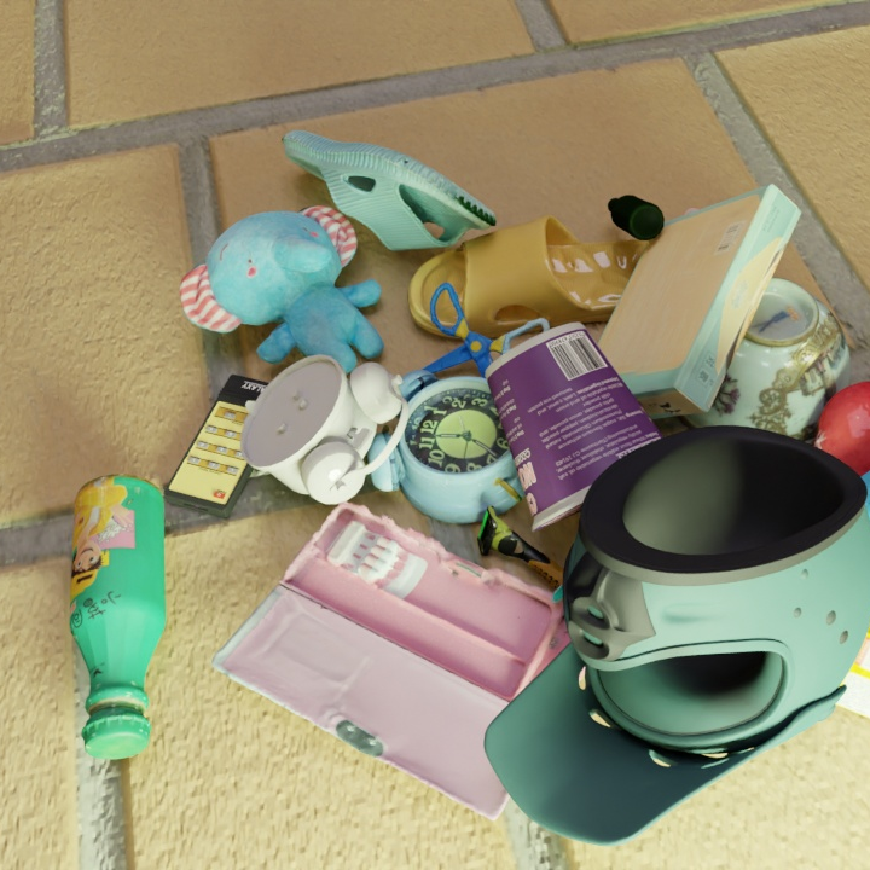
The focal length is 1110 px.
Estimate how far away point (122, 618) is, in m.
0.775
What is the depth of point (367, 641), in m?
0.778
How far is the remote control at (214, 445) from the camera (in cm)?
93.3
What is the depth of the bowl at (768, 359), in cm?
92.0
